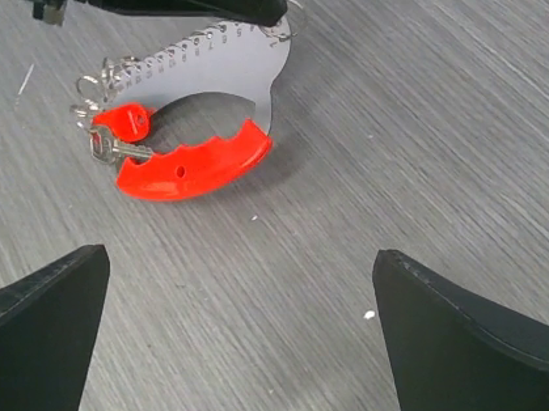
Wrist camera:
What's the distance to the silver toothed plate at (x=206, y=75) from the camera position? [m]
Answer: Around 0.306 meters
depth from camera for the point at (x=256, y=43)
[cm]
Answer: Around 28.8 centimeters
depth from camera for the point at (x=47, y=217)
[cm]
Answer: Around 31.7 centimeters
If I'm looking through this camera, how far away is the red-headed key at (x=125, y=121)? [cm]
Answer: Around 30.4 centimeters
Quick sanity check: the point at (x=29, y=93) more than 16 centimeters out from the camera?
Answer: Yes
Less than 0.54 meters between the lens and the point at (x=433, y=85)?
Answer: Yes
